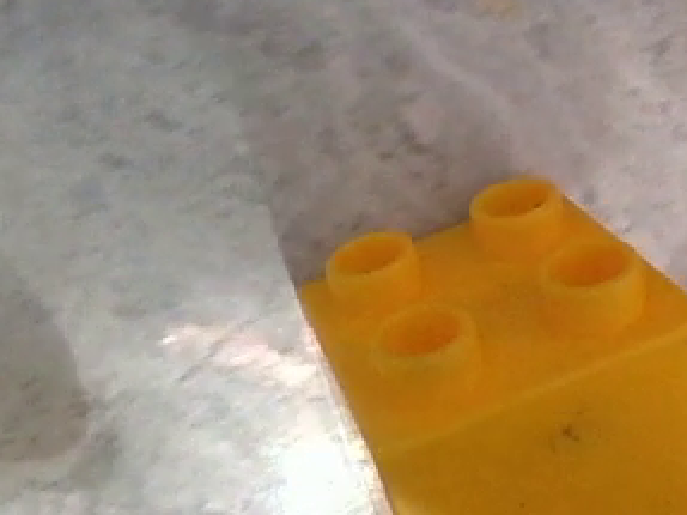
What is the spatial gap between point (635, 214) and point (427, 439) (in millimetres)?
49

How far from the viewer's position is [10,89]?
8.7cm

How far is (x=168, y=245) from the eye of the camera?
97 mm

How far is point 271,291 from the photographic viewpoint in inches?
4.03

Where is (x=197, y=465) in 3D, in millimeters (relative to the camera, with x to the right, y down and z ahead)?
(-17, 24, 110)

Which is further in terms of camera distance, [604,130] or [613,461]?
[604,130]

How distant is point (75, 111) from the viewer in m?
0.089

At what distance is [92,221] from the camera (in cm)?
9.4

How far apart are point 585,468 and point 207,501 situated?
50 mm

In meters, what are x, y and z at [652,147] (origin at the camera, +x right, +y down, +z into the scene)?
(0.036, -0.013, 0.107)

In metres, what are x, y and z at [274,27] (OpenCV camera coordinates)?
(-0.007, -0.022, 0.091)

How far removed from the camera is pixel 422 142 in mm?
100

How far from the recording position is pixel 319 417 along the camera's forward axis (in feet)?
0.365

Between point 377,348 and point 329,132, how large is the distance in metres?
0.026

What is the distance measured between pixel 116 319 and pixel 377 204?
0.030 metres

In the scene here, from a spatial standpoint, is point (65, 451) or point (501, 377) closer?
point (501, 377)

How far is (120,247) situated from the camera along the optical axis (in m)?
0.096

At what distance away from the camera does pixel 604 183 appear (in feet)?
0.352
